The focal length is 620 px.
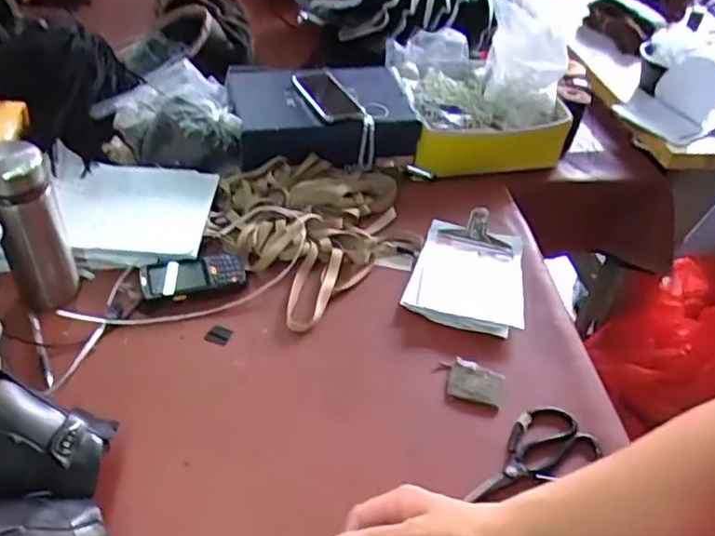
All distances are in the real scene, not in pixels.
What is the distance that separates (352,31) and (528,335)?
4.952ft

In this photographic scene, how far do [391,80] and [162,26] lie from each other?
56.4 cm

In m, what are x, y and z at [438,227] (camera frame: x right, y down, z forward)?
(0.138, -0.069, 1.067)

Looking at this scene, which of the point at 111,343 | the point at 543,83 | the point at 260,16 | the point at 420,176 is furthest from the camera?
the point at 260,16

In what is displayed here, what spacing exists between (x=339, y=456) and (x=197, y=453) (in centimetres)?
17.1

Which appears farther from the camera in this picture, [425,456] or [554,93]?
[554,93]

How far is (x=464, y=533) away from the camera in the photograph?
45.5cm

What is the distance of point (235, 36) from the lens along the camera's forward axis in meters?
1.589

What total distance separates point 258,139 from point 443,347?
22.88 inches

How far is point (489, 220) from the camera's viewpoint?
3.570ft

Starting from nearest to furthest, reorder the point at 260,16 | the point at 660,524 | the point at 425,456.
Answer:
the point at 660,524, the point at 425,456, the point at 260,16

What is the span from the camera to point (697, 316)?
1.582 metres

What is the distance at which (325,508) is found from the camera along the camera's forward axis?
72.8 centimetres

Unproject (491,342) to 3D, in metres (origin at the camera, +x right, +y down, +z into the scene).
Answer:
(0.186, 0.105, 0.882)

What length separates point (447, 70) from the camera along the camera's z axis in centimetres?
163.7

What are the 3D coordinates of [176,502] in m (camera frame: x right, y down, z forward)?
(-0.203, 0.262, 0.690)

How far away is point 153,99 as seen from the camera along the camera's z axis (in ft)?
4.013

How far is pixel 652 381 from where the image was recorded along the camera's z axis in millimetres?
1518

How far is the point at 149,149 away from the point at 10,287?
1.240 feet

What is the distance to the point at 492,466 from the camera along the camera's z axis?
0.761 m

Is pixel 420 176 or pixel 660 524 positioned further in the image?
pixel 420 176

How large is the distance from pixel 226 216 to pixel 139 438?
435 millimetres

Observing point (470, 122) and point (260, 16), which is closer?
point (470, 122)
